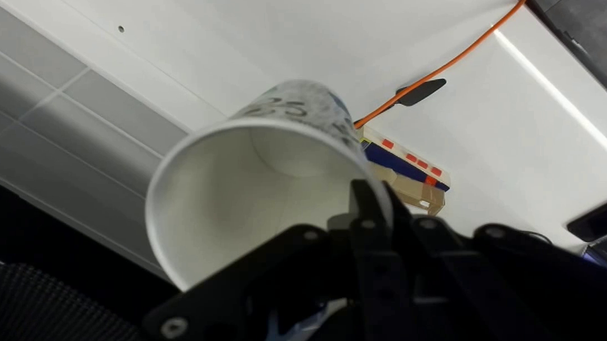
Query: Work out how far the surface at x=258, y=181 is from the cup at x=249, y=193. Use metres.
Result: Close to 0.014 metres.
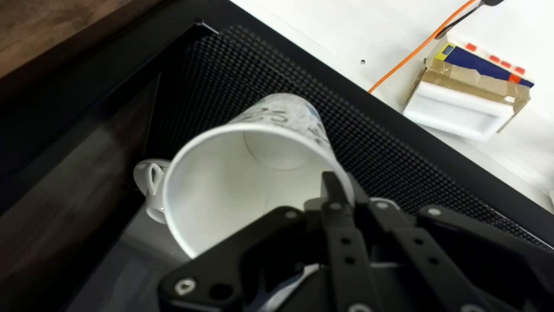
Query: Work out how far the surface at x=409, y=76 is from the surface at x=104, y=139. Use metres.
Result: Close to 0.826 metres.
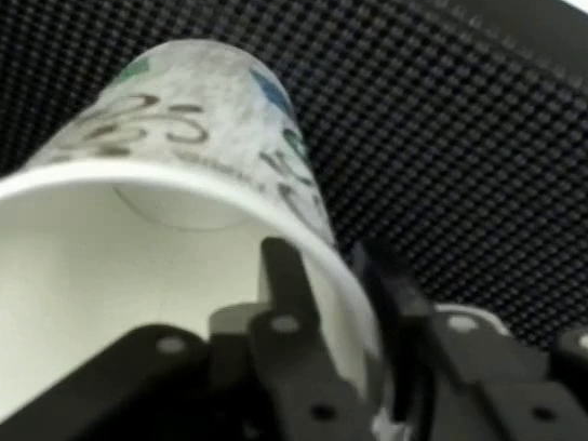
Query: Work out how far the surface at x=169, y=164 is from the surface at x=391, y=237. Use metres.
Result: Close to 0.145 metres.
